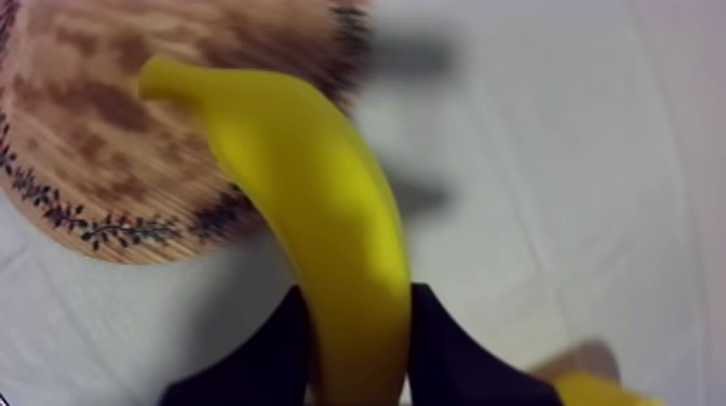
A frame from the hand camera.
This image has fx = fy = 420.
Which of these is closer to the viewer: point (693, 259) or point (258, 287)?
point (258, 287)
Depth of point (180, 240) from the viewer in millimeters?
250 millimeters
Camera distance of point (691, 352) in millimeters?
391 millimeters
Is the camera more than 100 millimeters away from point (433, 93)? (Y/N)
Y
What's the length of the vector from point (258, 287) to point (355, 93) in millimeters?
144 millimeters
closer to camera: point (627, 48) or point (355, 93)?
point (355, 93)
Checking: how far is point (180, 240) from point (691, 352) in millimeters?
563 millimeters
